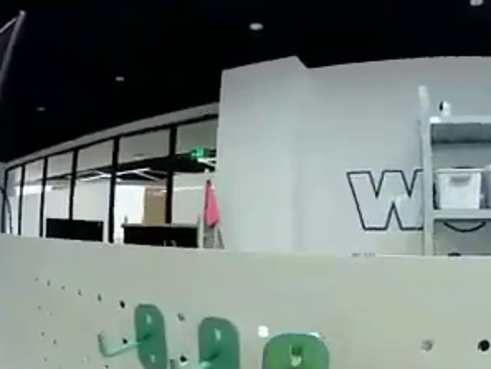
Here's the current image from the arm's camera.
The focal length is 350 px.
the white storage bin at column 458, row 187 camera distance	185 centimetres
